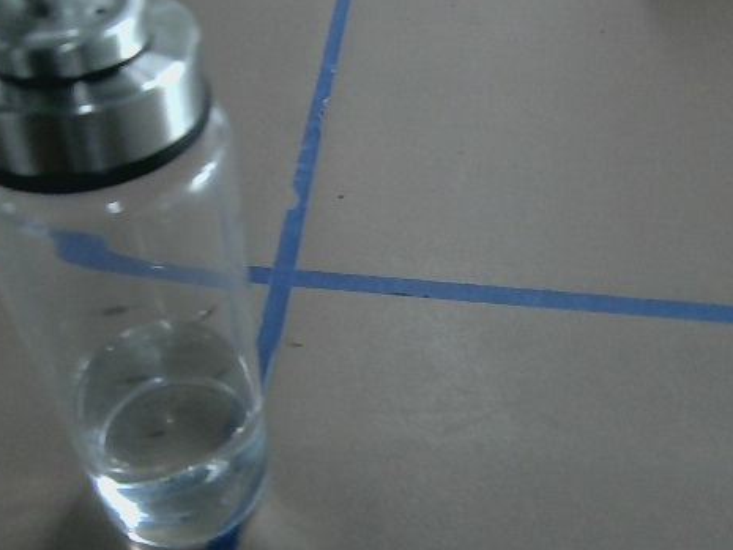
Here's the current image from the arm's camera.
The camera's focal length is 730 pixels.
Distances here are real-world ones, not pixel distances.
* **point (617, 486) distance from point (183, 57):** 21 cm.
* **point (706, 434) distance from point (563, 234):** 11 cm.
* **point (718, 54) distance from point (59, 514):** 46 cm.
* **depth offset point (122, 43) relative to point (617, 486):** -13 cm.
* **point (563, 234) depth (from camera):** 36 cm.
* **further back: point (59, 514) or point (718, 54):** Point (718, 54).
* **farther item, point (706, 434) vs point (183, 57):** Point (706, 434).
